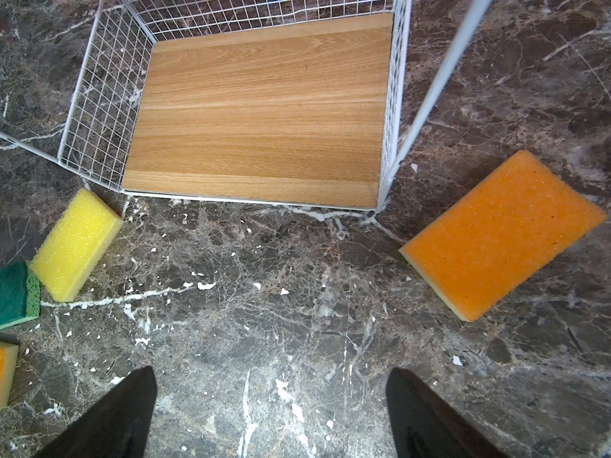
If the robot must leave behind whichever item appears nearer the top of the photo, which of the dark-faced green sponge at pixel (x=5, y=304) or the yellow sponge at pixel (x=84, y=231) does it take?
the dark-faced green sponge
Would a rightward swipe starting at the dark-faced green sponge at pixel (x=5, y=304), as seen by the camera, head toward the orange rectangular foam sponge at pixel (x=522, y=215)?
yes
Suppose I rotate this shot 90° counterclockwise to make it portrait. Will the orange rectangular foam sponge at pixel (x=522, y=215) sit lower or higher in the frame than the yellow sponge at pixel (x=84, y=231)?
higher
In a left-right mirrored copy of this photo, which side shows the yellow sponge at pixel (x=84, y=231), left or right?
right
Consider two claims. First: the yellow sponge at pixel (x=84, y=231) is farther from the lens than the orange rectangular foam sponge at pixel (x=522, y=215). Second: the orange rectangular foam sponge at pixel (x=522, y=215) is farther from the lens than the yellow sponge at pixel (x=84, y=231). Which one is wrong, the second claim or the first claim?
the second claim
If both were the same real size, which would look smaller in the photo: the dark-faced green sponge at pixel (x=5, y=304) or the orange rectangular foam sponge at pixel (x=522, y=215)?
the dark-faced green sponge
